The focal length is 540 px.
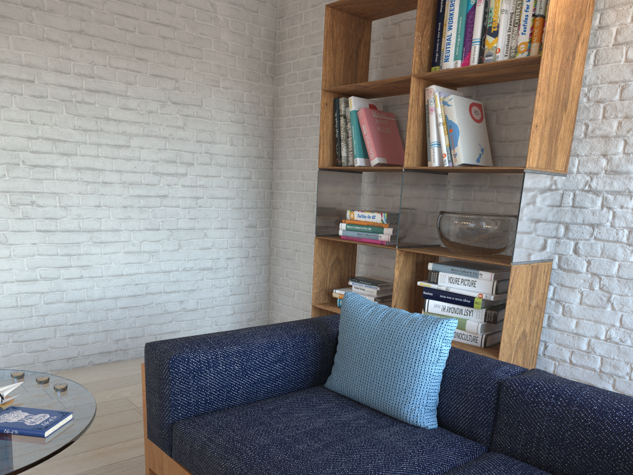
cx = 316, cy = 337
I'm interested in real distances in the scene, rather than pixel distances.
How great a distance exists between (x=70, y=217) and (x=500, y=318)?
257 cm

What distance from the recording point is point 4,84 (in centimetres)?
292

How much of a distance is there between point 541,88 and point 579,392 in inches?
50.2

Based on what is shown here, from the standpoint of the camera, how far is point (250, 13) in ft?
12.3

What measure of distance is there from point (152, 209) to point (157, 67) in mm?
884

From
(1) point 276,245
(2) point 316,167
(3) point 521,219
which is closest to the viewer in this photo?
(3) point 521,219

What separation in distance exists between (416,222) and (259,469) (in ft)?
5.75

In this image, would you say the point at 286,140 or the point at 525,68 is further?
the point at 286,140

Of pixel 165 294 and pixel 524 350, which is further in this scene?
pixel 165 294

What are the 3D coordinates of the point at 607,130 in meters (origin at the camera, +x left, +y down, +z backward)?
(-1.27, -0.90, -2.35)

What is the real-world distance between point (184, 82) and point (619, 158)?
2.66 m

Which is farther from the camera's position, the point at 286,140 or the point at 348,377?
the point at 286,140

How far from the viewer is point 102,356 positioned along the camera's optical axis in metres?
3.63

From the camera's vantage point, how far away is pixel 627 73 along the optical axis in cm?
226

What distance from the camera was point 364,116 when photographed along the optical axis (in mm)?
2975

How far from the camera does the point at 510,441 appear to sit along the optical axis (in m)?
1.77

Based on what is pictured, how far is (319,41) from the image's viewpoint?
142 inches

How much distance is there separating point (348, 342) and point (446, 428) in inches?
19.1

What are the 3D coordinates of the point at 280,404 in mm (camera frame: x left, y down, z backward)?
(136, 250, -2021)

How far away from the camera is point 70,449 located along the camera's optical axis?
247 centimetres

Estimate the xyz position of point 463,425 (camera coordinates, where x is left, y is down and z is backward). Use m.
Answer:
(-0.52, 0.31, -1.90)

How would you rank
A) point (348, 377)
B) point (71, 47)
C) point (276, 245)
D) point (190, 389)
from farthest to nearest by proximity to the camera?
point (276, 245)
point (71, 47)
point (348, 377)
point (190, 389)

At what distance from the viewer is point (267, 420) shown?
1.87m
